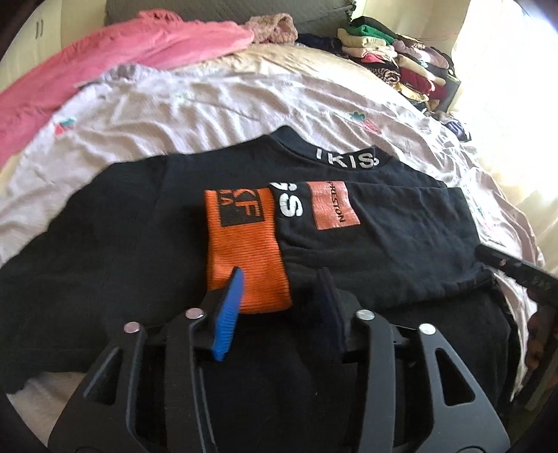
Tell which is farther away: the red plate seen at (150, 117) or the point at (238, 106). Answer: Not in view
How far away from the viewer does the black shirt seen at (146, 223) sit, in m? Leave out the unit. Answer: 0.127
